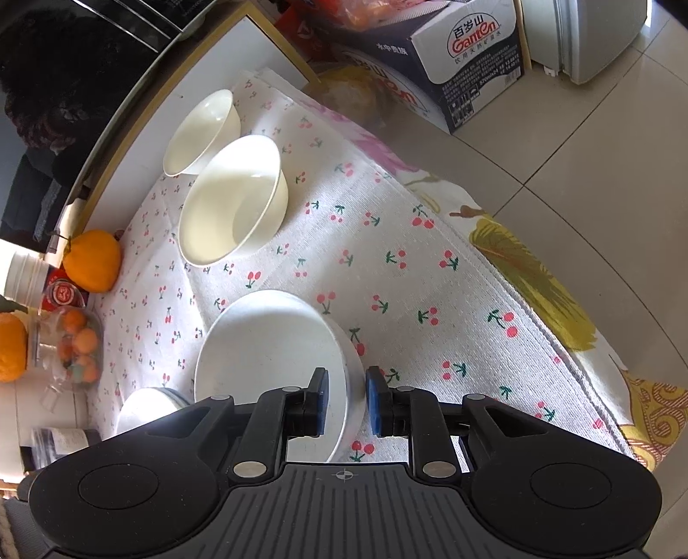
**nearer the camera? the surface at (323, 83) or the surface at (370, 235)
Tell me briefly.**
The surface at (370, 235), I think.

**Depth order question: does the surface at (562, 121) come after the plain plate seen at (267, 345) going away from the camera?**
yes

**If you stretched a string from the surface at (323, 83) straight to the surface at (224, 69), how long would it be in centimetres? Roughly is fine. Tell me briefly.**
My estimate is 24 cm.

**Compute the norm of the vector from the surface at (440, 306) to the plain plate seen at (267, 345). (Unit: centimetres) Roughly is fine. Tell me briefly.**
I'd say 10 cm.

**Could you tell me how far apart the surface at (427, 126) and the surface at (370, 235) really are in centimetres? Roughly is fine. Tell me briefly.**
My estimate is 49 cm.

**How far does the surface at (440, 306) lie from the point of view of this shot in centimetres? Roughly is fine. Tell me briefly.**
Its depth is about 18 cm.

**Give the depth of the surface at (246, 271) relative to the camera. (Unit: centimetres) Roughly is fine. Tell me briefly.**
Somewhere near 26 cm.

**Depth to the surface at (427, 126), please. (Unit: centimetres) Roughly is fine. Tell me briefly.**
Somewhere near 58 cm.

